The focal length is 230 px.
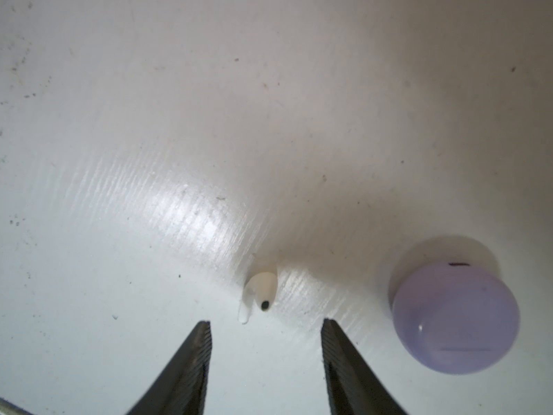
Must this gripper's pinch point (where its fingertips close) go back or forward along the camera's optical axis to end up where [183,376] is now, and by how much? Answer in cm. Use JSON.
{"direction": "back", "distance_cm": 3.0}

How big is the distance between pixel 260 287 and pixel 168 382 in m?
0.060

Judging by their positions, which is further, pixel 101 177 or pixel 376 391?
pixel 101 177

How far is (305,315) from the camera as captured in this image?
127 mm

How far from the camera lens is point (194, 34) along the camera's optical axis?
0.091m

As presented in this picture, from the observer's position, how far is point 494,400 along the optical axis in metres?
0.137

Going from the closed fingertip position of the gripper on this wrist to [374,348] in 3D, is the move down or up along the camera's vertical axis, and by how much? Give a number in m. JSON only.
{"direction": "down", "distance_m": 0.024}

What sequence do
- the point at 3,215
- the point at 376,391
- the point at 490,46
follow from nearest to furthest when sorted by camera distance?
the point at 376,391
the point at 490,46
the point at 3,215

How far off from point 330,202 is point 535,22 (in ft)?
0.322

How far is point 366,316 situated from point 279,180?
82mm

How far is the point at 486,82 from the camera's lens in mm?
96

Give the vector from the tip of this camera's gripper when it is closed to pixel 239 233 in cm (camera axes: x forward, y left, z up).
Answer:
(1.9, 1.3, 3.6)

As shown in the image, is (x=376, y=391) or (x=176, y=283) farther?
(x=176, y=283)

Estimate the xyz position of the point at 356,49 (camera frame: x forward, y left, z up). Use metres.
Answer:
(0.093, -0.032, 0.059)

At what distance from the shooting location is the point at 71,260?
0.388 ft

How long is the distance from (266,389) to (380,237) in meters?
0.106

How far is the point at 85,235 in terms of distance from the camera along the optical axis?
11.4 cm

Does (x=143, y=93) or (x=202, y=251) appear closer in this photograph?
(x=143, y=93)

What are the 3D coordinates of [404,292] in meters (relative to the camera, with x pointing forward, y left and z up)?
(0.113, -0.060, -0.037)

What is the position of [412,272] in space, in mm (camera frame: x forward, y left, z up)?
(119, -67, -30)

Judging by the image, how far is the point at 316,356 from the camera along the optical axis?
0.133 m

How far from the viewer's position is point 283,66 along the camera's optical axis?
3.70 inches

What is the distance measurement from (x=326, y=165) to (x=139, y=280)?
0.361ft

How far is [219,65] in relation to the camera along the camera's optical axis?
0.094 metres

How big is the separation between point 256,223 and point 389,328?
88 mm

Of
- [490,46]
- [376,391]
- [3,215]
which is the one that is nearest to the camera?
[376,391]

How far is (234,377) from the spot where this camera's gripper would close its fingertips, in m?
0.064
